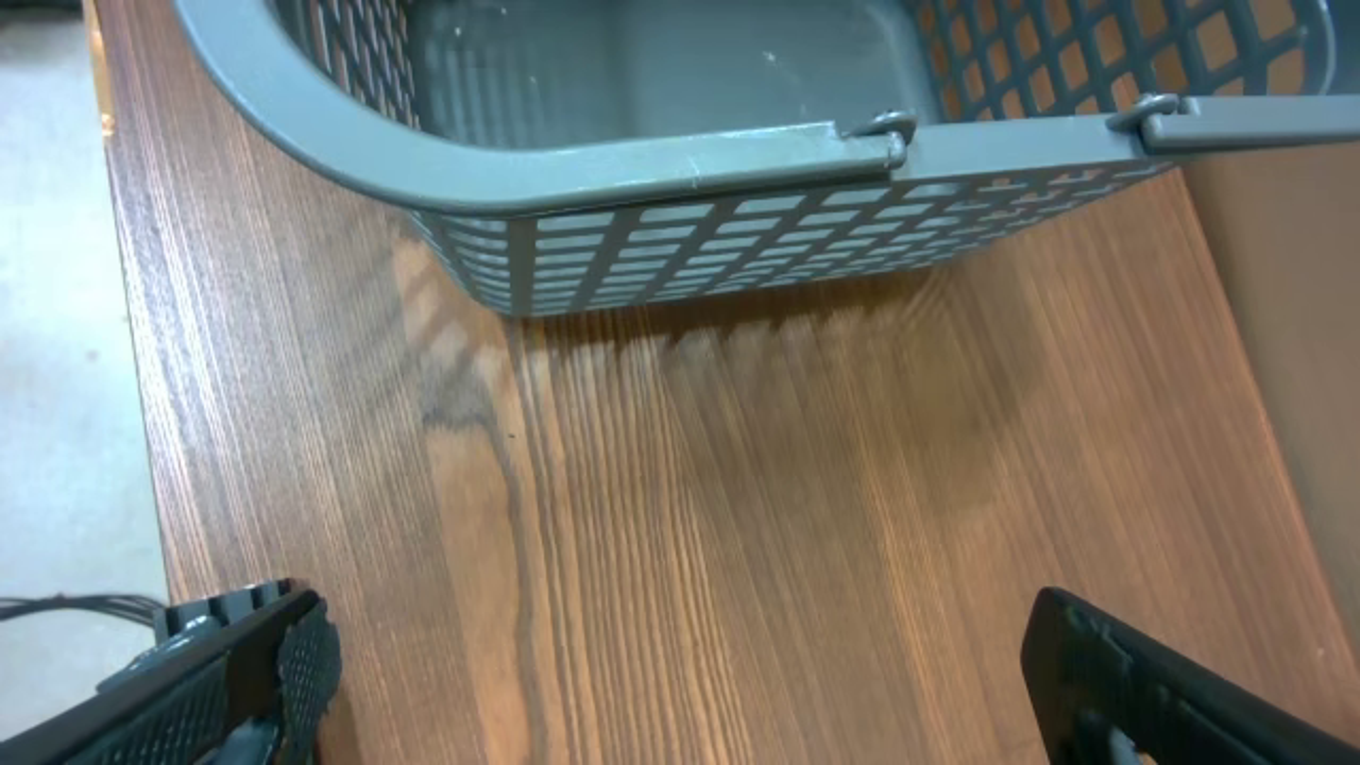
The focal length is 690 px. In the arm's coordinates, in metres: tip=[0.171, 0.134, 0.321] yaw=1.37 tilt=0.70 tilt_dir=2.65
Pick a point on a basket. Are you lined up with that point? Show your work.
Basket: at (634, 151)
Spot straight below the gripper: (545, 551)
Offset right in the image ≈ 0.002 m
Offset up in the image ≈ 0.106 m
Image right, in the arm's axes = (cos(yaw), sin(yaw)) = (cos(1.37), sin(1.37)) = (0.199, 0.980)
Image up, in the arm's axes = (-sin(yaw), cos(yaw)) = (-0.980, 0.199)
Move = offset right · image right + offset up · image up = 0.002 · (0.199, 0.980) + 0.106 · (-0.980, 0.199) = (-0.103, 0.023) m
Target = tip + move = (0.171, 0.134) + (-0.103, 0.023) = (0.068, 0.157) m
Length of the move = √((-0.103)² + 0.023²) = 0.106 m
Lined up (within 0.02 m)? 0.106 ≥ 0.02, so no
